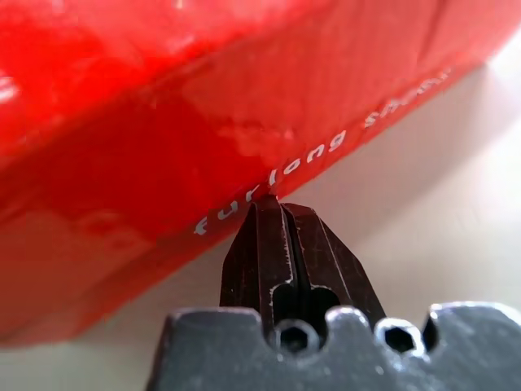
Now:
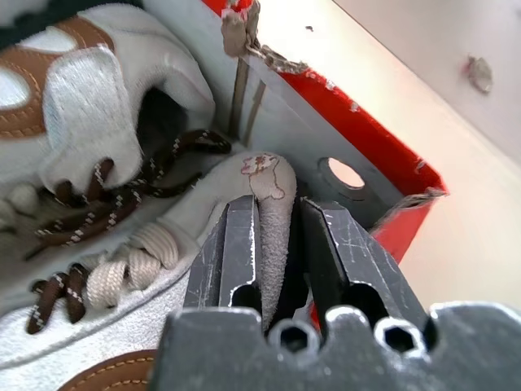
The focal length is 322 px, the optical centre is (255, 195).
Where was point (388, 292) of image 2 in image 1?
on the gripper
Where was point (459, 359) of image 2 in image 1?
on the gripper
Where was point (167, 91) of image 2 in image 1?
out of view
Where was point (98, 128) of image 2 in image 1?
out of view
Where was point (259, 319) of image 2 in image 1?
on the gripper
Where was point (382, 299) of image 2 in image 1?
on the gripper
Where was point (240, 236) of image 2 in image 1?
moved
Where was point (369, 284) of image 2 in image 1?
on the gripper
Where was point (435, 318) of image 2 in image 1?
on the gripper
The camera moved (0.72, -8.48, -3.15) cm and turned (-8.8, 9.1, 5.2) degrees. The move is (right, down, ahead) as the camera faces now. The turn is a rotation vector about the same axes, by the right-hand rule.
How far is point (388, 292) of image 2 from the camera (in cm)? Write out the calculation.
In image 1: it moves with the camera, so can't triangulate
Depth ≈ 6.2 cm
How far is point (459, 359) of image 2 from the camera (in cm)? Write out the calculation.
In image 1: it moves with the camera, so can't triangulate
Depth ≈ 4.8 cm
